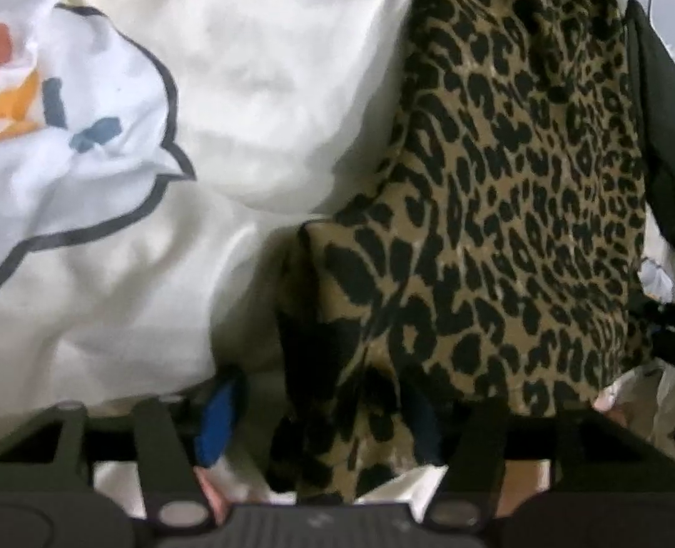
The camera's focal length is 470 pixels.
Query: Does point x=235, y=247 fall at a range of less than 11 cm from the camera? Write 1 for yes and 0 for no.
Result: 0
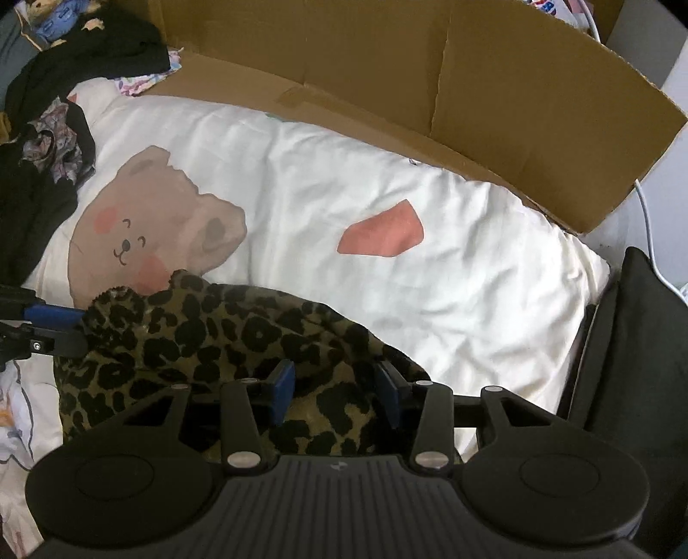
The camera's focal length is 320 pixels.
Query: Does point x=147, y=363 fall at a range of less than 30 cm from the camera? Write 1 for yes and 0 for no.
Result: 1
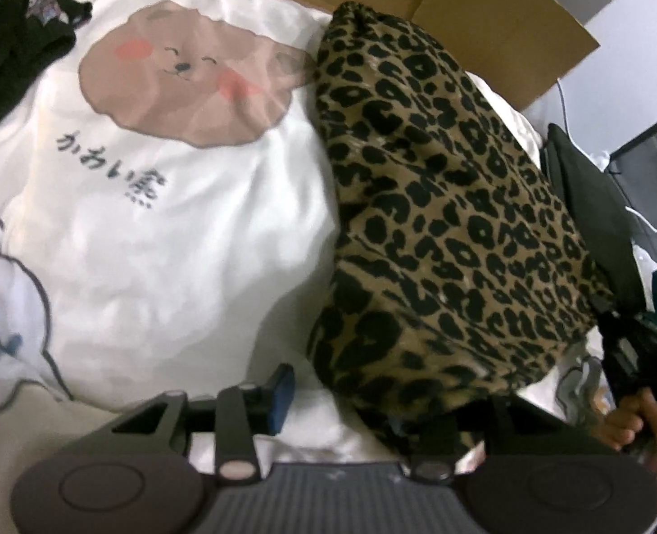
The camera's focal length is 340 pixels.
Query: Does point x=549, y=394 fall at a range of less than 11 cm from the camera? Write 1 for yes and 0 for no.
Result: 0
